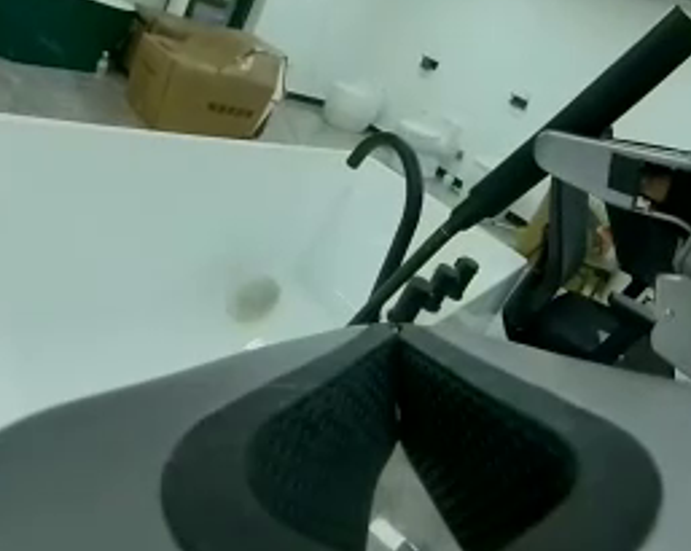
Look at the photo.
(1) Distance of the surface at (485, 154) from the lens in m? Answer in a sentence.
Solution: The estimated depth of the surface at (485, 154) from the camera is 3.76 m.
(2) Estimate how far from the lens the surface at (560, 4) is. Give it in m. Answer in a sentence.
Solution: The range from the camera to the surface at (560, 4) is 2.86 m.
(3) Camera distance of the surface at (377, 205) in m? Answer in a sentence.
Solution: The z-distance from the camera to the surface at (377, 205) is 1.42 m.
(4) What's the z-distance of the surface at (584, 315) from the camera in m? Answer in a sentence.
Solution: From the lens, the surface at (584, 315) is about 1.31 m away.
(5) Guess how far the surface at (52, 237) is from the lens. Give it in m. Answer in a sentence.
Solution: From the viewpoint of this photo, the surface at (52, 237) is 0.86 m away.
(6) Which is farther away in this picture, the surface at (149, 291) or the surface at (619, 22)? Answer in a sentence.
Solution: Given the surface at (149, 291) and the surface at (619, 22), the farther one from the lens is the surface at (619, 22).
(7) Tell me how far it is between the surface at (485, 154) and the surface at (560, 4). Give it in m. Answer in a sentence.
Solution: The surface at (560, 4) lies at a distance from the surface at (485, 154) of about 1.69 m.
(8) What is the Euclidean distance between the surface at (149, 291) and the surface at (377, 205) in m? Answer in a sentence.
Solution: The surface at (149, 291) and the surface at (377, 205) sit about 0.78 m from each other.
